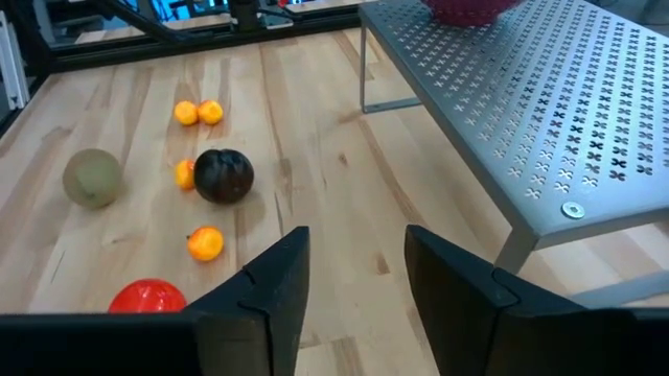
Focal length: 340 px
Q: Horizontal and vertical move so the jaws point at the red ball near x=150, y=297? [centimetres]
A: 14.4 to the left, 10.6 down
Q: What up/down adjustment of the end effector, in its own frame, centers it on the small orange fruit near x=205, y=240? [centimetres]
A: 9.5 down
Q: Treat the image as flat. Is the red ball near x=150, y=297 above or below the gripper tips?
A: below
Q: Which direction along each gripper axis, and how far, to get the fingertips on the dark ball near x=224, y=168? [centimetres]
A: 11.5 to the left, 4.3 down, 21.9 forward
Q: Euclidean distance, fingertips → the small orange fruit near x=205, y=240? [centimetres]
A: 23.1
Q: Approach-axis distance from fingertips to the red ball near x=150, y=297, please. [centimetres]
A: 10.7
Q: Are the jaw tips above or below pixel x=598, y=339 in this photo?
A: above
